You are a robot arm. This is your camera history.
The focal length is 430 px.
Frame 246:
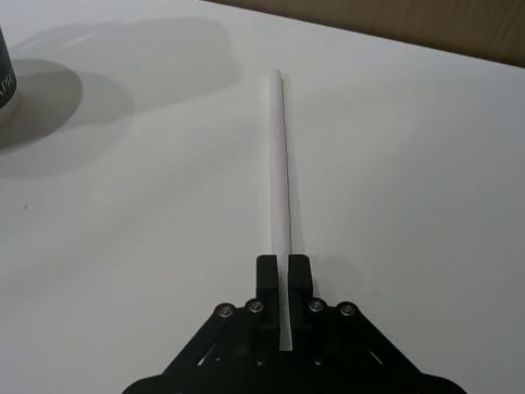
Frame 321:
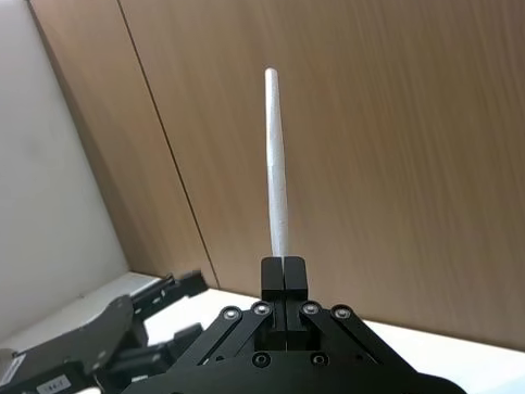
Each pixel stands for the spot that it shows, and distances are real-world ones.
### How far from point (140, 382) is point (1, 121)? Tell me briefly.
Close to 839 mm.

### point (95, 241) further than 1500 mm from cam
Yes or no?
no

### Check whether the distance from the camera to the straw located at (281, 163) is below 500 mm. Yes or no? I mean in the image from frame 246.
yes

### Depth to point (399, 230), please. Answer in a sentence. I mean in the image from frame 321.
I'd say 461 mm.

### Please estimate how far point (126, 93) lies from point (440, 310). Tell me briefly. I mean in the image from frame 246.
Just about 210 mm.

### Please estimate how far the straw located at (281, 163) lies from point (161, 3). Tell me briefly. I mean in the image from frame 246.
Somewhere around 204 mm.

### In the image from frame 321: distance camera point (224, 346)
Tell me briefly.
Estimated at 135 mm.

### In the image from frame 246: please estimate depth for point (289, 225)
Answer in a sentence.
I'd say 203 mm.

